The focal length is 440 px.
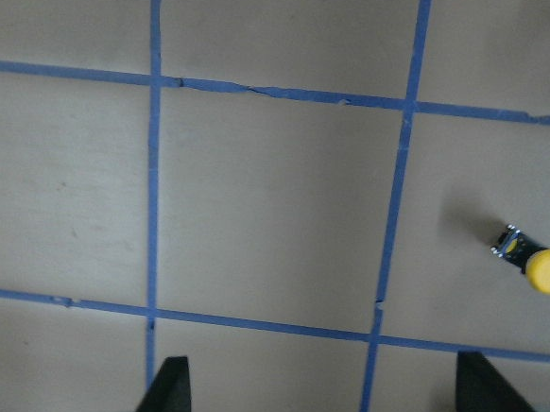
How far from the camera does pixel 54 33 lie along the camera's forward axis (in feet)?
1.376

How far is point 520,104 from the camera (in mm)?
389

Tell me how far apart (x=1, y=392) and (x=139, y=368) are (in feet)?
0.585

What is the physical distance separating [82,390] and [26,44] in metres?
0.378

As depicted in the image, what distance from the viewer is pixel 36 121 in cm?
44.2

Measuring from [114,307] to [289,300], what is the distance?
0.626ft

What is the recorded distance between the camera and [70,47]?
16.58 inches

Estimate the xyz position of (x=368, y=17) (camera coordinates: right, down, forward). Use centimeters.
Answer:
(8.2, -16.7, 38.6)

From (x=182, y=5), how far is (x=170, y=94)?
8.0cm

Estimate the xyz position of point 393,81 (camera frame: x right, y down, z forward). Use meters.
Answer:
(0.108, -0.113, 0.397)

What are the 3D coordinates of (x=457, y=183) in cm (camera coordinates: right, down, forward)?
(17.3, -2.1, 41.2)

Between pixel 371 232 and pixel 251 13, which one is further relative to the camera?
pixel 371 232

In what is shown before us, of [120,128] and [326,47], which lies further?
[120,128]

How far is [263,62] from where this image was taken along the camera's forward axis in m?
0.405

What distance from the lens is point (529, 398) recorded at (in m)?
0.457

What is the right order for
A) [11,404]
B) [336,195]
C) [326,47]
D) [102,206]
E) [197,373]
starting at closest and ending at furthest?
[326,47]
[336,195]
[102,206]
[197,373]
[11,404]

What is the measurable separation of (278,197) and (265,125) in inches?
2.83

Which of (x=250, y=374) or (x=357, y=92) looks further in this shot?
(x=250, y=374)

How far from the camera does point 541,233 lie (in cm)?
41.5

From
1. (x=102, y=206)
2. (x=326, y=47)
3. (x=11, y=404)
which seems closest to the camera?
(x=326, y=47)

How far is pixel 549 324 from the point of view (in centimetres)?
43.6

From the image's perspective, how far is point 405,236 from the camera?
430mm

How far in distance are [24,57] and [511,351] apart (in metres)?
0.569
